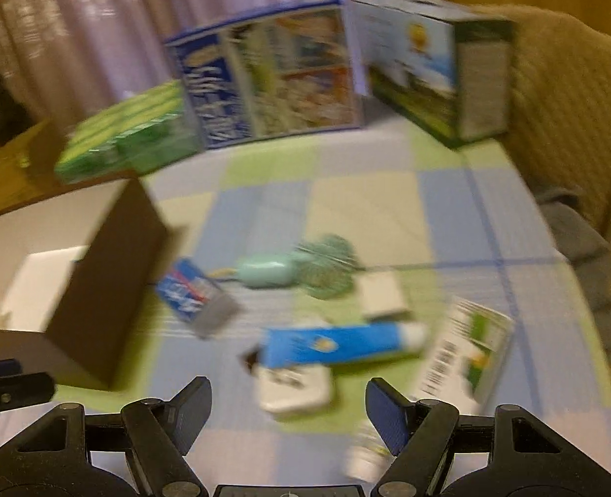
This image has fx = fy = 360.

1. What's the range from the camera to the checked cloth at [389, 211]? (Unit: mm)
about 452 millimetres
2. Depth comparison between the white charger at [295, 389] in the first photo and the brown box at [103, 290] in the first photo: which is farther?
the brown box
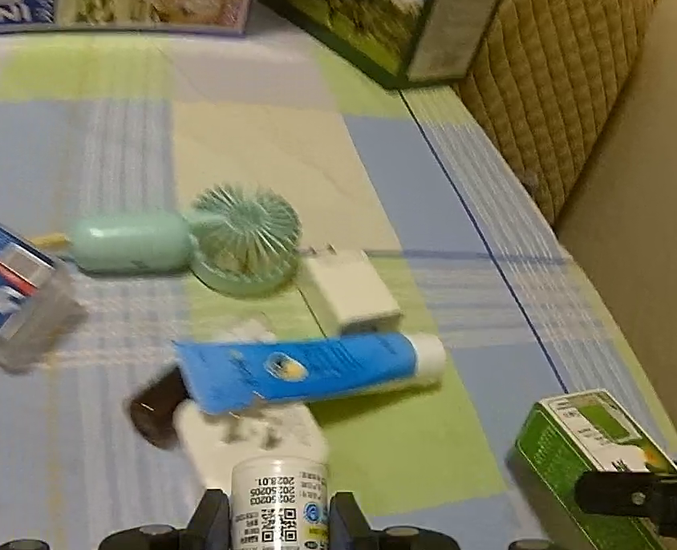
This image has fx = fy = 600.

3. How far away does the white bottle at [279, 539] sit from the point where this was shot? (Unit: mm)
about 131 millimetres
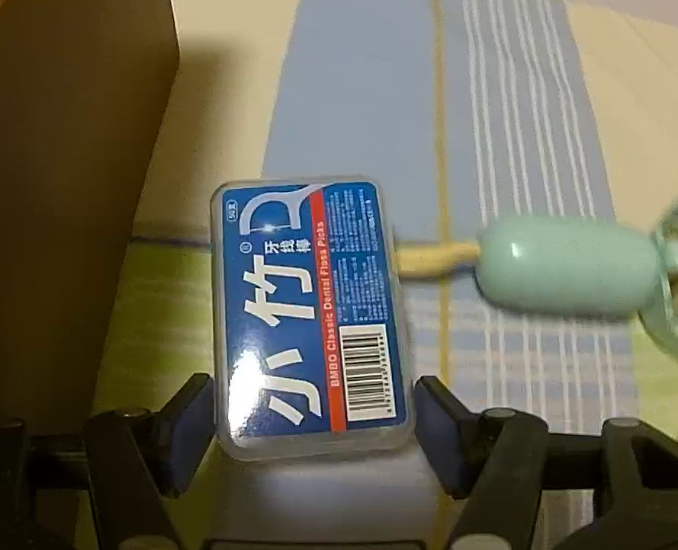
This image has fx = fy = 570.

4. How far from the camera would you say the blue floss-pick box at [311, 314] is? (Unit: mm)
about 159 millimetres
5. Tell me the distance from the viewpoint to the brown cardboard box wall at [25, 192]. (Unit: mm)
about 117 millimetres
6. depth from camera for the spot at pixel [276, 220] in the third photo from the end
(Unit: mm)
about 480 millimetres
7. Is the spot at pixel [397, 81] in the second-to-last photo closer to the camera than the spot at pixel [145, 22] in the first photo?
yes
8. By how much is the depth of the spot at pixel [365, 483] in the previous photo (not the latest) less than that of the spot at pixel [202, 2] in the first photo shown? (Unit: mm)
940 millimetres
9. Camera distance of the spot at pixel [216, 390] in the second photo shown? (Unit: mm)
about 253 millimetres
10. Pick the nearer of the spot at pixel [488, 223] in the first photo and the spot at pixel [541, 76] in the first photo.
the spot at pixel [488, 223] in the first photo
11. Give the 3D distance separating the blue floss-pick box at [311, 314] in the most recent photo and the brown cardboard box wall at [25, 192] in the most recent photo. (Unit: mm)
about 83 millimetres
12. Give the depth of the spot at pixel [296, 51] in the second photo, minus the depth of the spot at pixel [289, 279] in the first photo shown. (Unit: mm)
197 millimetres
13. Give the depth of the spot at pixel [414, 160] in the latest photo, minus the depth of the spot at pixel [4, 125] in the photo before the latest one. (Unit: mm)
-165 millimetres
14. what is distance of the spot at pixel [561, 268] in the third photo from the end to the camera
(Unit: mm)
about 344 millimetres
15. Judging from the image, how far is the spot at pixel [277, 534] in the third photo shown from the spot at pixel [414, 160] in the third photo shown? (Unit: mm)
about 150 millimetres
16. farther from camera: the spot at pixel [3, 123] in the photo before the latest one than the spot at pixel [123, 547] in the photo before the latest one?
yes
